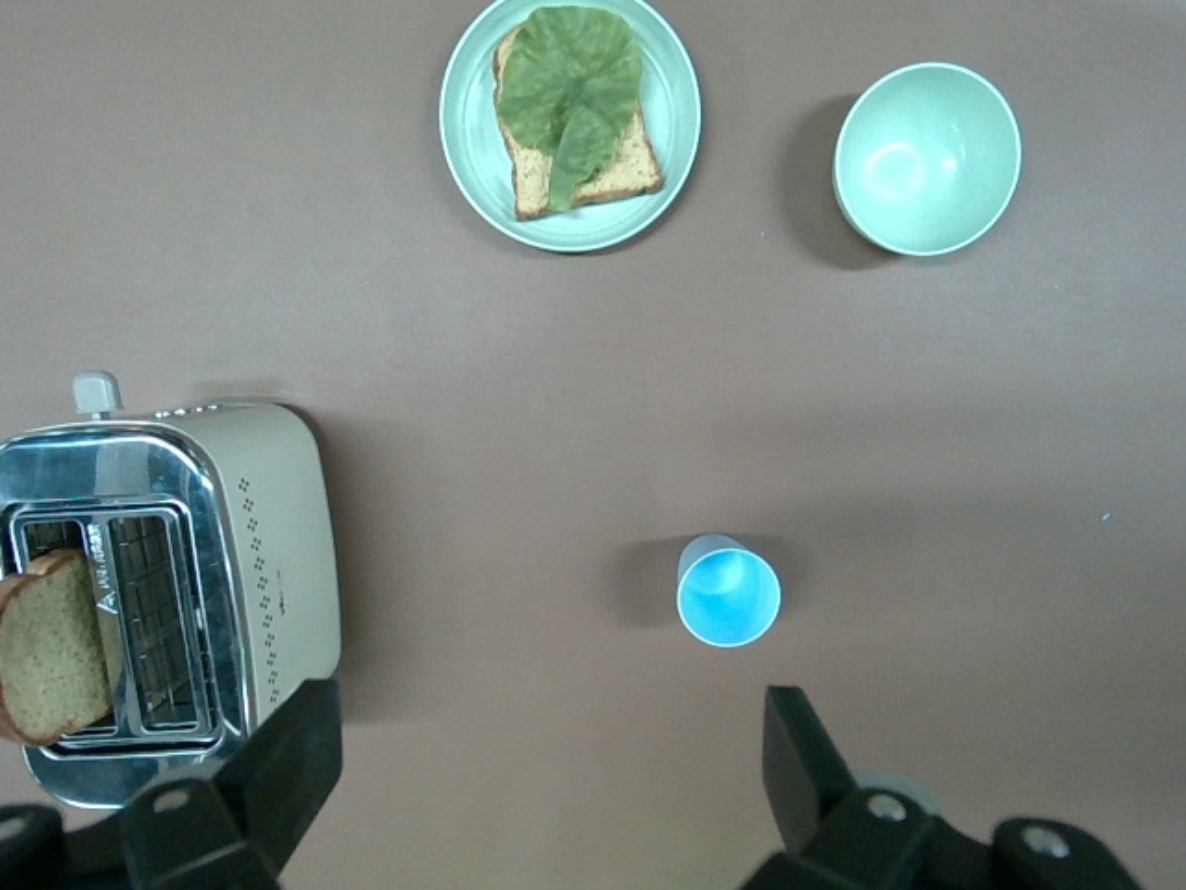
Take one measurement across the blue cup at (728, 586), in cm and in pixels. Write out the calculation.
Actual size ≈ 8.3 cm
Edge pixels: (728, 538), (728, 646)
Apparent size = 646 - 538 = 108 px
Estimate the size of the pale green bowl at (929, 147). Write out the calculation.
Actual size ≈ 13.5 cm
Edge pixels: (927, 63), (927, 254)
Apparent size = 254 - 63 = 191 px
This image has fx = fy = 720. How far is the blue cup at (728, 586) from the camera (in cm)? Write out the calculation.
Depth = focal length * actual size / apparent size = 720 * 8.3 / 108 = 55.3 cm
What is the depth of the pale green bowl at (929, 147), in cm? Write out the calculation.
Depth = focal length * actual size / apparent size = 720 * 13.5 / 191 = 50.9 cm
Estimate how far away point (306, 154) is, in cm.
57.0
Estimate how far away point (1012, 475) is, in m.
0.608
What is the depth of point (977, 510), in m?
0.613
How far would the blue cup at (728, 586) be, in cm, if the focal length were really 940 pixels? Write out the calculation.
Depth = focal length * actual size / apparent size = 940 * 8.3 / 108 = 72.2 cm
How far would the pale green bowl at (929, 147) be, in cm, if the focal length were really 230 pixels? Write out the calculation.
Depth = focal length * actual size / apparent size = 230 * 13.5 / 191 = 16.3 cm
